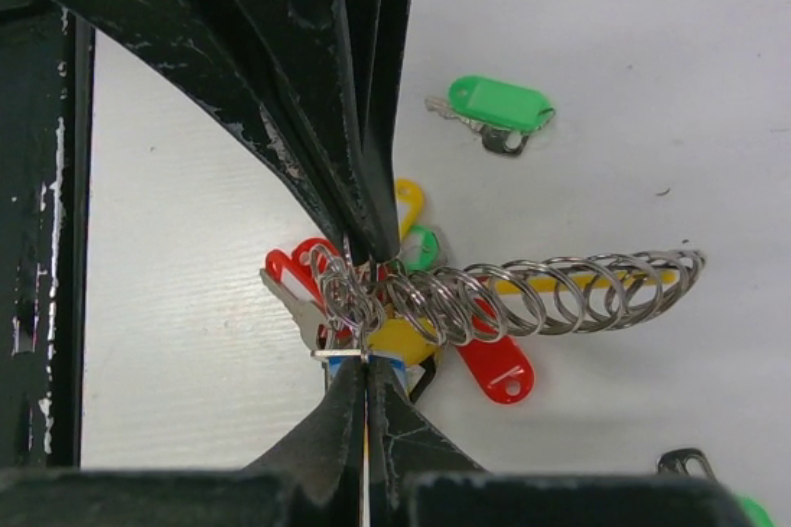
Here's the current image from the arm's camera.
**Question:** Estimate the camera's range to the green tag at [501, 104].
(a) 16 inches
(b) 10 inches
(c) 4 inches
(d) 6 inches
**Answer:** (b) 10 inches

**Question:** Whats the length of the green tag at [501, 104]
(a) 5 inches
(b) 2 inches
(c) 1 inch
(d) 3 inches
**Answer:** (b) 2 inches

**Question:** Find the real distance, not the image one, between the green tag at [501, 104] and the yellow tag at [409, 194].
(a) 2 inches
(b) 4 inches
(c) 1 inch
**Answer:** (a) 2 inches

**Question:** So how far away from us is the yellow tag at [409, 194] in this picture?
(a) 15 inches
(b) 10 inches
(c) 22 inches
**Answer:** (b) 10 inches

